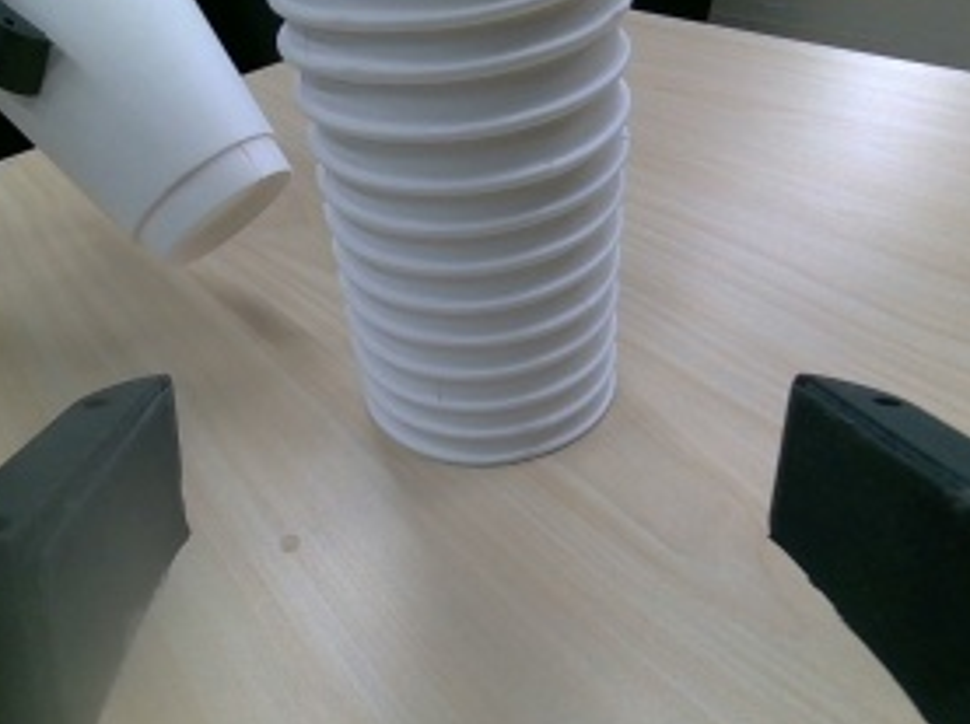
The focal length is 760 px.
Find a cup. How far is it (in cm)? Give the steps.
Pixel: (141, 106)
Opposite edges: (59, 166), (200, 11)
Span in the image = sqrt((200 - 59)**2 + (166 - 11)**2) = 210 px
Real span ~ 7.0 cm
Distance from the camera = focal length * real span / span in the image = 760 * 7.0 / 210 = 25.3 cm
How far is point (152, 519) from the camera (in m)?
0.09
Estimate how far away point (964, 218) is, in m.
0.31
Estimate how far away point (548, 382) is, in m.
0.22
